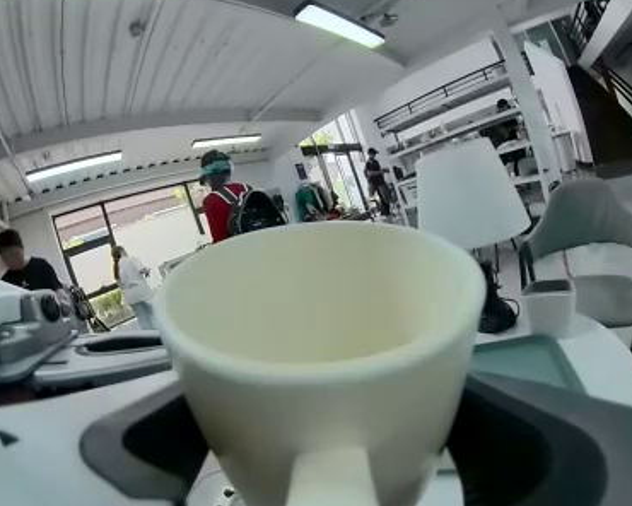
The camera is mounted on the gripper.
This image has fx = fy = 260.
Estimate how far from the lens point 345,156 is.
It's about 494.9 centimeters away.
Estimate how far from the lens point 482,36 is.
It's about 245.4 centimeters away.
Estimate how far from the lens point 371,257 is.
It's about 10.9 centimeters away.
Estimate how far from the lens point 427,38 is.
It's about 282.5 centimeters away.
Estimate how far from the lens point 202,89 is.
It's about 268.4 centimeters away.
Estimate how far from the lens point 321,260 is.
It's about 11.5 centimeters away.
